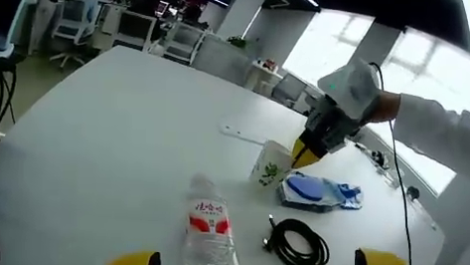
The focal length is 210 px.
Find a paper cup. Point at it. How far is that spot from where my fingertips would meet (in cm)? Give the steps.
Where the fingertips would meet: pixel (253, 241), depth ~ 12.4 cm
Paper cup: pixel (272, 167), depth ~ 35.1 cm
Ahead = object depth - fingertip depth = 35.1 - 12.4 = 22.7 cm
Right of the fingertips ~ 2.7 cm
Down from the fingertips ~ -3.9 cm
Straight-line distance = sqrt(ahead**2 + right**2 + down**2) = sqrt(22.7**2 + 2.7**2 + (-3.9)**2) = 23.2 cm
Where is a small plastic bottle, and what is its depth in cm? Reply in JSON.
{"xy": [210, 262], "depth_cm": 18.6}
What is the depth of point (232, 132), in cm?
55.5
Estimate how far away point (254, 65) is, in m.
3.33
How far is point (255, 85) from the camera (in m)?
3.50
